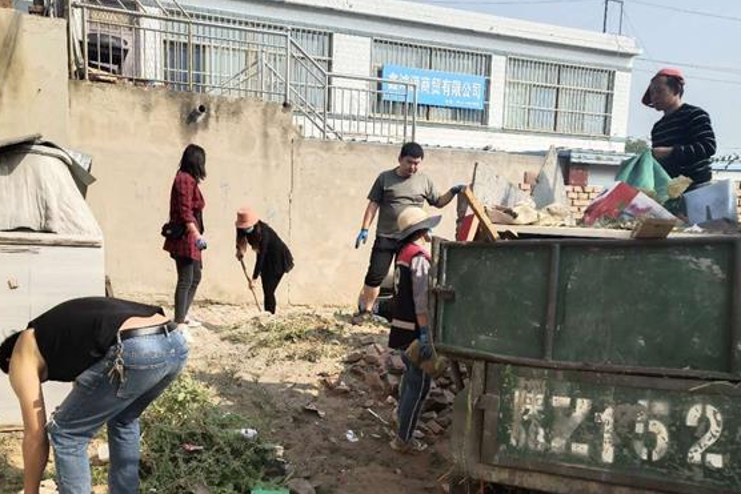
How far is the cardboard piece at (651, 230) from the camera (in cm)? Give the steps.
Endpoints: (633, 229), (673, 229)
Real size ~ 14.9 cm
Size in the image = 673 - 633 = 40 px
Focal length ~ 700 px
Distance from the camera = focal length * real size / size in the image = 700 * 14.9 / 40 = 260.8 cm
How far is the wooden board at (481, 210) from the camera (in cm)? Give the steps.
Endpoints: (465, 187), (495, 241)
Real size ~ 28.5 cm
Size in the image = sqrt((495 - 465)**2 + (241 - 187)**2) = 62 px
Distance from the camera = focal length * real size / size in the image = 700 * 28.5 / 62 = 321.8 cm
